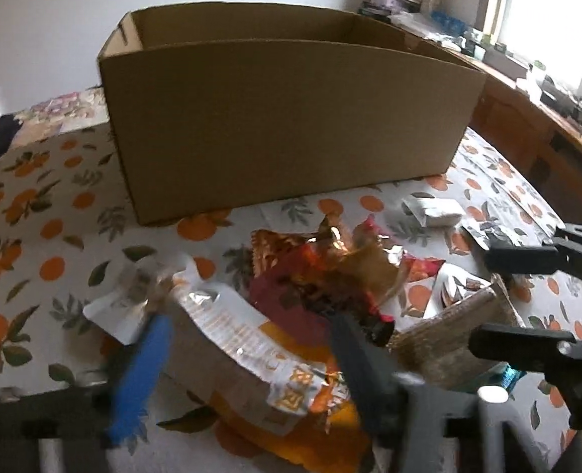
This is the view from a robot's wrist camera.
Operator: Where along the depth axis is the spot at (80,189), counting from the camera?
Robot: 8.5 inches
Operator: What is the depth value of the spot at (381,469)?
Robot: 4.7 inches
Operator: i need the depth for the spot at (178,111)
Robot: 5.8 inches
Operator: What's the range from the camera to the spot at (149,467)?
Robot: 4.0 inches
Operator: Now find how far the spot at (178,111) is from the spot at (149,467).
Robot: 7.2 inches
Operator: Is the spot at (461,146) more distant from the camera than 20 inches? Answer yes or no.
Robot: no
Operator: Looking at this photo, is the spot at (448,31) farther from the camera than the spot at (9,266)? Answer yes or no.
Robot: yes
Operator: how far is it the spot at (381,469) to the spot at (9,266)
Robot: 10.8 inches
